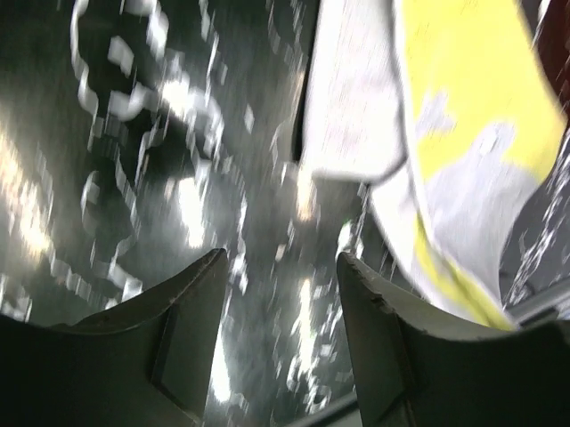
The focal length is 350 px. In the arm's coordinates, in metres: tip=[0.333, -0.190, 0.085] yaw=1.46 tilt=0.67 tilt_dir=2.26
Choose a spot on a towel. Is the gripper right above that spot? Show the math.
Towel: at (472, 116)
Spot straight below the gripper: (223, 205)
Offset right in the image ≈ 0.188 m
Offset up in the image ≈ 0.046 m
Image right, in the arm's axes = (cos(yaw), sin(yaw)) = (cos(1.46), sin(1.46)) = (0.111, 0.994)
Image up, in the arm's axes = (-sin(yaw), cos(yaw)) = (-0.994, 0.111)
Move = offset right · image right + offset up · image up = 0.188 · (0.111, 0.994) + 0.046 · (-0.994, 0.111) = (-0.025, 0.192) m
Target = tip + move = (0.333, -0.190) + (-0.025, 0.192) = (0.308, 0.002) m
Length of the move = √((-0.025)² + 0.192²) = 0.194 m
Lined up (within 0.02 m)? 0.194 ≥ 0.02, so no
